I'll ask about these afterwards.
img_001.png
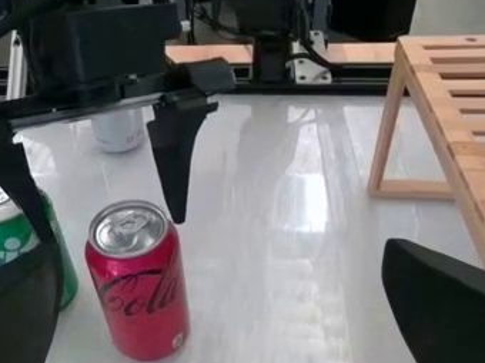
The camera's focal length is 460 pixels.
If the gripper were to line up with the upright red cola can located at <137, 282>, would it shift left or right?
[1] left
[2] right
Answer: 1
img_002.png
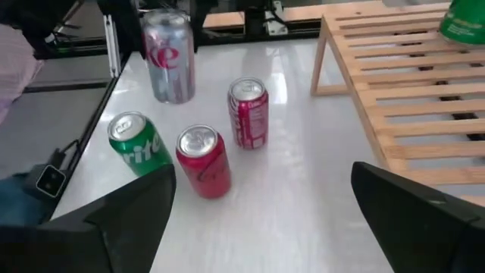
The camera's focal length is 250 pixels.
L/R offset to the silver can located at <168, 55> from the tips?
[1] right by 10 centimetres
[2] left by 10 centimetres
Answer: 2
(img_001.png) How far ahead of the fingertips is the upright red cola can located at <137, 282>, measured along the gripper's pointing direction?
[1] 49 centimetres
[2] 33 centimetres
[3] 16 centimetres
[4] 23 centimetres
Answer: 3
